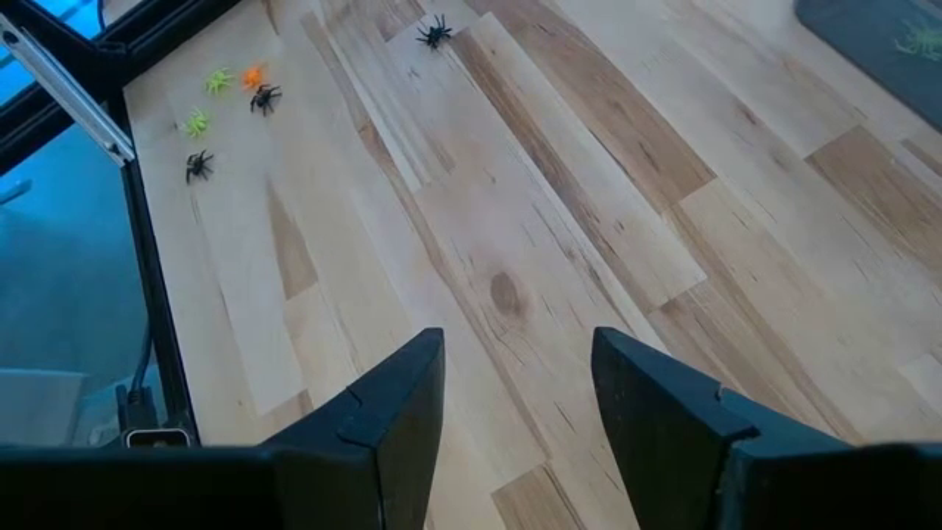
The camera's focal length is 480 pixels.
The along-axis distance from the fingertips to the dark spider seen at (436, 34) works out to 355 mm.
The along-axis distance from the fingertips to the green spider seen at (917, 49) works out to 211 mm.
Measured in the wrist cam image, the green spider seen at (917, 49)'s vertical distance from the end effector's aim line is 77 mm up.
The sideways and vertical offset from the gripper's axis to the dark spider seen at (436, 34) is 48 mm to the left and 97 mm up.
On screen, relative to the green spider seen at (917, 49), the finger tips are lower.
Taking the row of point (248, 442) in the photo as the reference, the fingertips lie above it.
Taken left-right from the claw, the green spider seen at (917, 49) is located 248 mm to the right.
